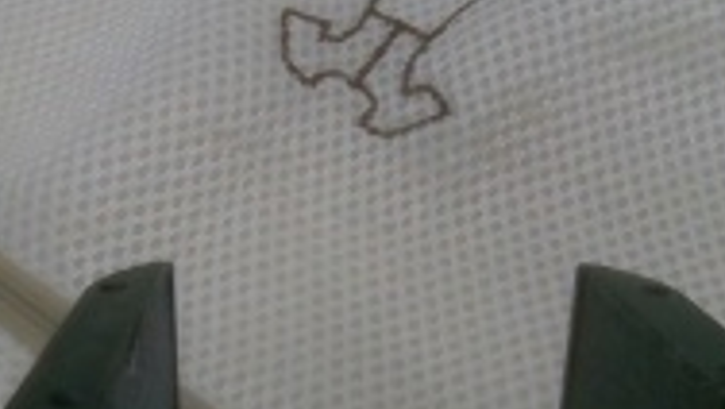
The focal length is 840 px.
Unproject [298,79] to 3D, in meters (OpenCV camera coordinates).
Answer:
(-0.016, -0.029, 0.201)

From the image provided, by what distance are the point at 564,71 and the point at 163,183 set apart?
0.319ft

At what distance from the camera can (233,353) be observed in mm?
170

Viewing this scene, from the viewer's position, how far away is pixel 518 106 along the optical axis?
0.200 metres

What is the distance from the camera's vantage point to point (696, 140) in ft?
0.647

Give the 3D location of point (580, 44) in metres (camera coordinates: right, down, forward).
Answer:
(0.051, -0.038, 0.207)

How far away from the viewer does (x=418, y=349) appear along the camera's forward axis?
17.4 cm

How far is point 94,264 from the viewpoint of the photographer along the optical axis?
17.5cm

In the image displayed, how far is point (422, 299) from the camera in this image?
0.179 metres

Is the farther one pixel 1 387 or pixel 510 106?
pixel 510 106

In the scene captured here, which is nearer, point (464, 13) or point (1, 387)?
point (1, 387)

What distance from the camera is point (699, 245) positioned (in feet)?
0.615

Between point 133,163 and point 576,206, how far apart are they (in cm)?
9.9

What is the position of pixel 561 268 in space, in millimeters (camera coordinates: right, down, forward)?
(42, 14, 184)

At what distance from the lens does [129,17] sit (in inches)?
8.31

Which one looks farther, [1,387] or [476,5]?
[476,5]

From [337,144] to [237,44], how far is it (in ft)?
0.112

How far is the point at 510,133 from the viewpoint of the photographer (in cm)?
19.8

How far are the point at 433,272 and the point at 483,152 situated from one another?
3.2 centimetres

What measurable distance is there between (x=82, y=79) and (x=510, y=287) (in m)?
0.112
